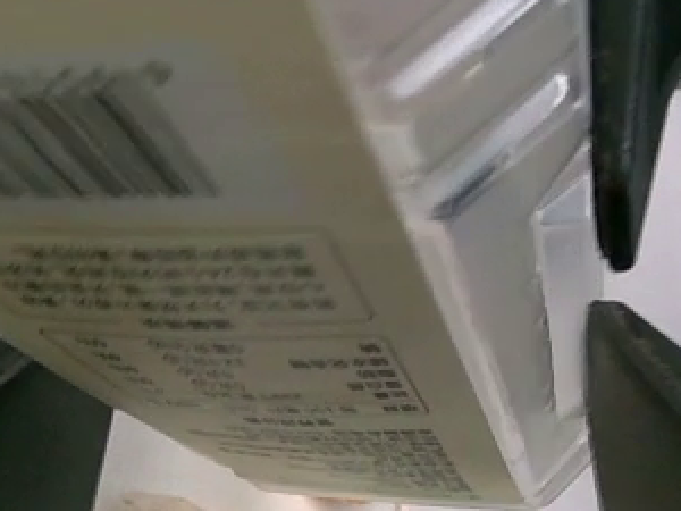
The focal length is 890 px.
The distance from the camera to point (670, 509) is 0.098 metres.
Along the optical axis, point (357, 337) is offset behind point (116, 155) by 0.028 metres.
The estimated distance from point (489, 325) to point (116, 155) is 0.048 metres.
